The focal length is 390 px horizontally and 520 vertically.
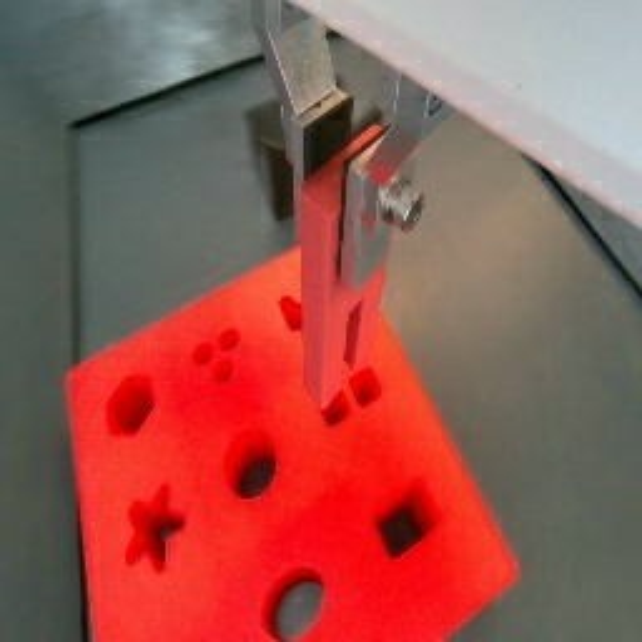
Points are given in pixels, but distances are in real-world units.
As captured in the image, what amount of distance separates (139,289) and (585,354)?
1.350 feet

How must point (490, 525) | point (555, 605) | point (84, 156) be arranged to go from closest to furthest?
point (490, 525) → point (555, 605) → point (84, 156)

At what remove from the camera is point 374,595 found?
0.222 m

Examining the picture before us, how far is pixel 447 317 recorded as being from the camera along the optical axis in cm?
35.5

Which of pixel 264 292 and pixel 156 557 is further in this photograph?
pixel 264 292

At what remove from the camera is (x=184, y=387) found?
0.283 m

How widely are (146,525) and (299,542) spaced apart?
0.103 metres

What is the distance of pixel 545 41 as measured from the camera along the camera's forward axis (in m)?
0.061

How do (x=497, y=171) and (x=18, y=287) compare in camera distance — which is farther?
(x=497, y=171)

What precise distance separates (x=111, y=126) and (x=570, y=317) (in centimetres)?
54.6

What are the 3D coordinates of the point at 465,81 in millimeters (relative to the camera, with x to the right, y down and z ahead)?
(27, -32, 69)

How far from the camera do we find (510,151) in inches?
17.38

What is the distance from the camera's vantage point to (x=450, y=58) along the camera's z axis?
70 millimetres

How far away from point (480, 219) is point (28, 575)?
43.7cm

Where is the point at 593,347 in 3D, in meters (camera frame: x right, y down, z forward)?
(0.241, 0.015, 0.335)

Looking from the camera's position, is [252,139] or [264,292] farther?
[252,139]

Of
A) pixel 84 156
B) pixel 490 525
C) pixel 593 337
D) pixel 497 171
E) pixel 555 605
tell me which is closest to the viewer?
pixel 490 525

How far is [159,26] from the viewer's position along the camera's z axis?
1.645ft

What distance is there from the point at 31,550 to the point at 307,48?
297 mm

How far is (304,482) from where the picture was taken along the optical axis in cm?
25.0

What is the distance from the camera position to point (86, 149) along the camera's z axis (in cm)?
48.6

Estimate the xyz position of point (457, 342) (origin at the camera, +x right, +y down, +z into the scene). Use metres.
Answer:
(0.127, 0.012, 0.344)

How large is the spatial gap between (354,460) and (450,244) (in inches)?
8.45
